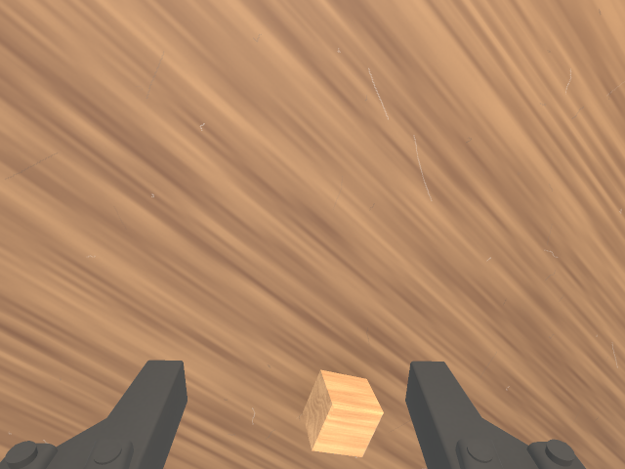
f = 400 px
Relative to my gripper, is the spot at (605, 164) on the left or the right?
right
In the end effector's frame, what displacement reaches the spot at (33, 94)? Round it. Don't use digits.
left: nine centimetres, up: seven centimetres, forward: six centimetres
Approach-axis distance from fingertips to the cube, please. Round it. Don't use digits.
five centimetres
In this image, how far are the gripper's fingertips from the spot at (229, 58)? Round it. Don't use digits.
eleven centimetres
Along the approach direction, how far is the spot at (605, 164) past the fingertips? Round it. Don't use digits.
ten centimetres
